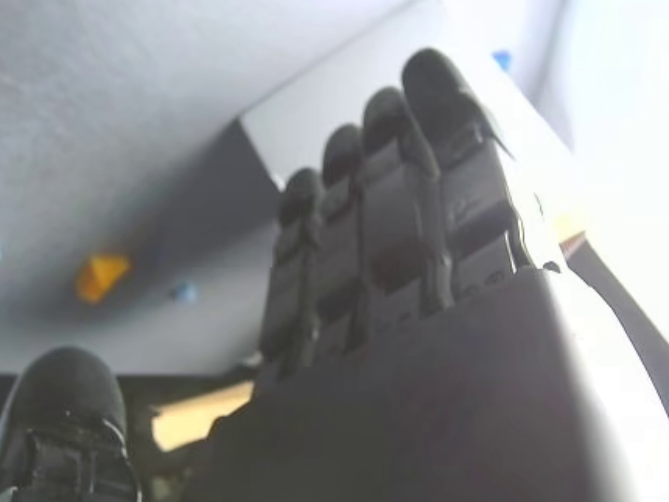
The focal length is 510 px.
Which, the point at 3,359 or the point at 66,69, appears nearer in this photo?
the point at 66,69

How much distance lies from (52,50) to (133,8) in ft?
0.133

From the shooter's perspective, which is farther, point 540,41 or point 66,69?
point 540,41

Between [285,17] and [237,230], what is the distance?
224mm

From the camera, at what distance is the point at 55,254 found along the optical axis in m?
0.356

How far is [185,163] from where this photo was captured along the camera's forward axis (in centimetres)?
34.3

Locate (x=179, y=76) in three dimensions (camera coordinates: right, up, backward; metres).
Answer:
(-0.083, 0.094, -0.274)

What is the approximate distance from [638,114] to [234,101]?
1.040ft

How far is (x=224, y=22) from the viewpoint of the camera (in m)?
0.260

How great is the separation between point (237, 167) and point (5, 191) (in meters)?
0.152

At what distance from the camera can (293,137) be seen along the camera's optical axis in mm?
312

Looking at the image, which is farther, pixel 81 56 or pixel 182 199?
pixel 182 199

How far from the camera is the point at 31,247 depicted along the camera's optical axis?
0.337 m

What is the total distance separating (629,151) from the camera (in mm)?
456

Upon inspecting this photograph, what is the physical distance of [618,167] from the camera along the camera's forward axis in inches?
19.12

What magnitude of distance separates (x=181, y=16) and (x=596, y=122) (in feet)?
1.252

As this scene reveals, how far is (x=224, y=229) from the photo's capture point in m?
0.449

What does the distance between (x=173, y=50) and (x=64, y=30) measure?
0.176 feet

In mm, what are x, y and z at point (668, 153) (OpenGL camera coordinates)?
(258, 76, -413)

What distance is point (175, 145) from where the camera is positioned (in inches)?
12.59

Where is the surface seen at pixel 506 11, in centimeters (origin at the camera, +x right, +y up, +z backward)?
(12.4, 17.3, -38.3)
